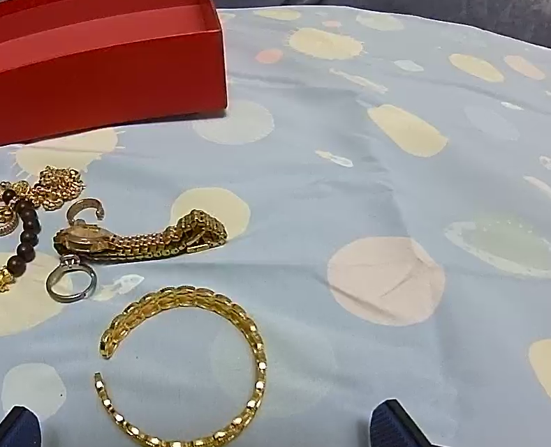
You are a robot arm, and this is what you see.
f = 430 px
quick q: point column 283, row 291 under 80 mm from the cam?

No

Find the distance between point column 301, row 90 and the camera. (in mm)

272 mm from the camera.

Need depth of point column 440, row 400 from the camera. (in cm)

Depth: 13.0 cm.

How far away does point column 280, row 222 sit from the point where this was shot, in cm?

Point column 280, row 222 sits about 18.5 cm away.

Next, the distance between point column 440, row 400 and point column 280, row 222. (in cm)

About 9.8 cm.

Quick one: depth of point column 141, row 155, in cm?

21.5 cm from the camera.

